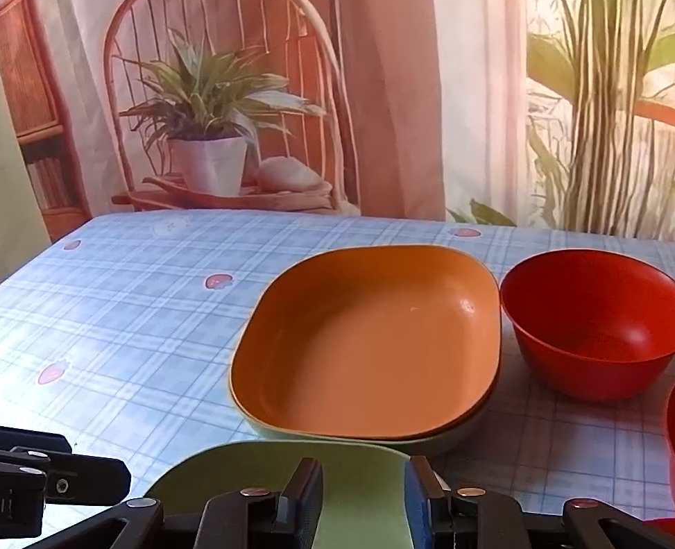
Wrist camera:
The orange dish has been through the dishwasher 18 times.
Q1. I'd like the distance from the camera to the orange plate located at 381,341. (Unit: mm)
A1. About 321 mm.

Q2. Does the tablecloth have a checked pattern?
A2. Yes, the tablecloth has a checked pattern.

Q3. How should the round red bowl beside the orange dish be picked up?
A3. Grip it gently by the rim and keep it level as you lift.

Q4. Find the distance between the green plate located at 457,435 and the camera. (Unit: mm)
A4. About 238 mm.

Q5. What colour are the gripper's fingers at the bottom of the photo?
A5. Black

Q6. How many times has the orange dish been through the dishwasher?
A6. The orange dish has been through the dishwasher 18 times.

